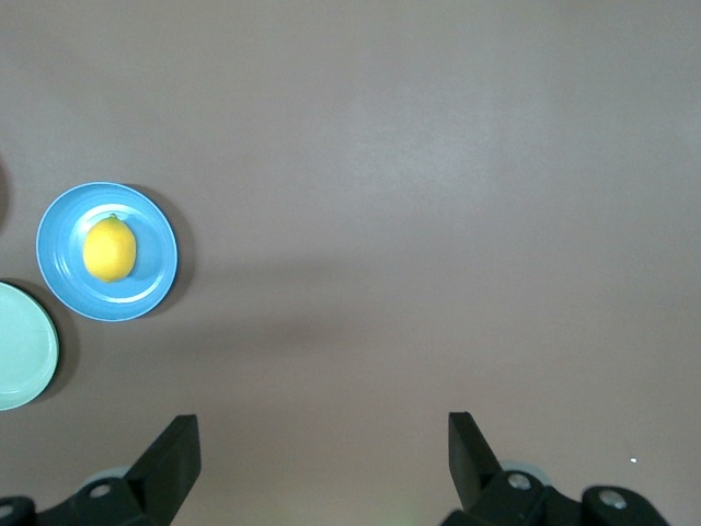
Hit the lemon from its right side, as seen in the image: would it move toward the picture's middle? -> no
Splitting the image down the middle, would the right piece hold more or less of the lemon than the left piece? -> less
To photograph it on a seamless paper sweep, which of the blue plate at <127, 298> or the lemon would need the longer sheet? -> the blue plate
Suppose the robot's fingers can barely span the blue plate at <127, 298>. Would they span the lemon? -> yes
